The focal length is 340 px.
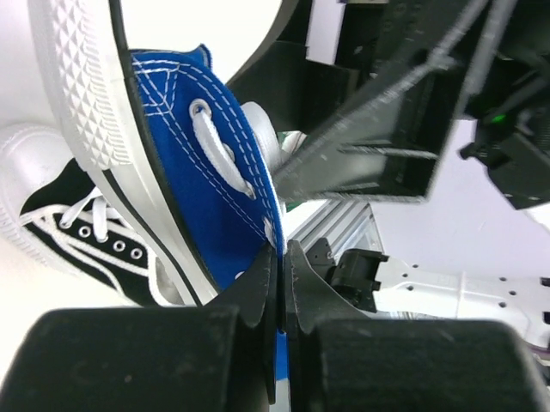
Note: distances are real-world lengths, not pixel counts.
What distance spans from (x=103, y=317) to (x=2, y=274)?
0.325 metres

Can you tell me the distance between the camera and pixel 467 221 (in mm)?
681

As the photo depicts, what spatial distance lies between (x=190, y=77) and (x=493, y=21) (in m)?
0.119

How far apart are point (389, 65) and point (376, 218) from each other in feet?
2.304

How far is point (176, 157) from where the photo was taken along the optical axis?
136 mm

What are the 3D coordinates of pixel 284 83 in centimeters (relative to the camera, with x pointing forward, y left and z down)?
(22.4, -0.4, -8.2)

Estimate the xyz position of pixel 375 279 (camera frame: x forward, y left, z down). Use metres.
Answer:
(0.458, -0.131, 0.100)

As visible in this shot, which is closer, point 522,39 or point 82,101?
point 82,101

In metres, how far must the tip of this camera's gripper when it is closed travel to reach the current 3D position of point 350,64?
0.133

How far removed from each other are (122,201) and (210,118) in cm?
4.5

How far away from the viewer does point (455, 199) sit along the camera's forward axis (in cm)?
67.6

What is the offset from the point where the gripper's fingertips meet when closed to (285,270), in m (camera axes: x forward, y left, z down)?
(-0.042, -0.001, 0.001)

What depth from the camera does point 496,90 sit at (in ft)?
0.729

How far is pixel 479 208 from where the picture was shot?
2.148 ft

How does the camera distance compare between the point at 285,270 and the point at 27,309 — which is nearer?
the point at 285,270

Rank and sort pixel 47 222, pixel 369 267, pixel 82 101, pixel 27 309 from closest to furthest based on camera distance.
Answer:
pixel 82 101 → pixel 47 222 → pixel 27 309 → pixel 369 267

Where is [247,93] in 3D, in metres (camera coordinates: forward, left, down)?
(0.212, 0.020, -0.071)

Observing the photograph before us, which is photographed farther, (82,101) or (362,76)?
(362,76)

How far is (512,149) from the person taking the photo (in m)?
0.220

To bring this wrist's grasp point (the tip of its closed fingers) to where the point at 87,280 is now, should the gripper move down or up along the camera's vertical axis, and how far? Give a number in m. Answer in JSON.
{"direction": "down", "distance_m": 0.046}

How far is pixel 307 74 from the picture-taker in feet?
0.752

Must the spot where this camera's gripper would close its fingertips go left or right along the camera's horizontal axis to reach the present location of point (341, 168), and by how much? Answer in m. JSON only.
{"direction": "right", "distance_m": 0.026}

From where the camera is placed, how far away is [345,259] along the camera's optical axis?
498 mm

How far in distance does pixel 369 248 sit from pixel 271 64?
0.644 m

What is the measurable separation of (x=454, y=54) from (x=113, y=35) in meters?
0.129

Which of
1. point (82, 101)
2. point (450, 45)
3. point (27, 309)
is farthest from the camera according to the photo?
point (27, 309)

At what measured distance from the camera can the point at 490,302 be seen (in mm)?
386
